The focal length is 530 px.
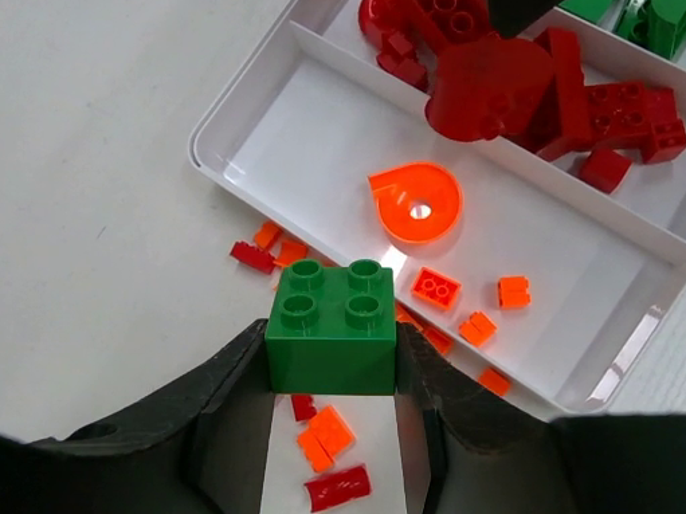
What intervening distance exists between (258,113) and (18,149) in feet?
0.612

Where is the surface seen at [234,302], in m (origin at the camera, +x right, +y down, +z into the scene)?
(-0.067, 0.028, 0.325)

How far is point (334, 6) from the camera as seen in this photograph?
1.138 feet

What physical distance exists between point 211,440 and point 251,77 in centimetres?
28.0

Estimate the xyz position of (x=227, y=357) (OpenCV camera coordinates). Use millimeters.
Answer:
(-25, 21, 112)

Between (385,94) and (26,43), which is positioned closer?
(385,94)

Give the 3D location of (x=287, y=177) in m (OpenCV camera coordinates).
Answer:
(-0.034, -0.049, 0.332)

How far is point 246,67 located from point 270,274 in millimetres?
124

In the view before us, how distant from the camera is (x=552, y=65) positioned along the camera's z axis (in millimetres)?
266

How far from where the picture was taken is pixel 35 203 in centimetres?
37.1

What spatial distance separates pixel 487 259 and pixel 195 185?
19.3 centimetres

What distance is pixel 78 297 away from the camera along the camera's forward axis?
1.139ft

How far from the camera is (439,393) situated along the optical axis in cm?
8.9

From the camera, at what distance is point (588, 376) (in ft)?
0.892

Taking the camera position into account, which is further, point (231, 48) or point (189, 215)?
point (231, 48)

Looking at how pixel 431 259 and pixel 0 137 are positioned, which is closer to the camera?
pixel 431 259

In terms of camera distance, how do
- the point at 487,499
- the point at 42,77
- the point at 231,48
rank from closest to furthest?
the point at 487,499 → the point at 231,48 → the point at 42,77

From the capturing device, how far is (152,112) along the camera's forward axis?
0.370 metres

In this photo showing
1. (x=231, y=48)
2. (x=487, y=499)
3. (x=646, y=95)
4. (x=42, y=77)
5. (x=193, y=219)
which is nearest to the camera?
(x=487, y=499)

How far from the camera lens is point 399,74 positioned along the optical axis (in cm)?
31.7

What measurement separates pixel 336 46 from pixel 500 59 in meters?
0.099

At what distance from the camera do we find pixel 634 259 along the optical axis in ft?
0.924

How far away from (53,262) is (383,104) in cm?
24.4
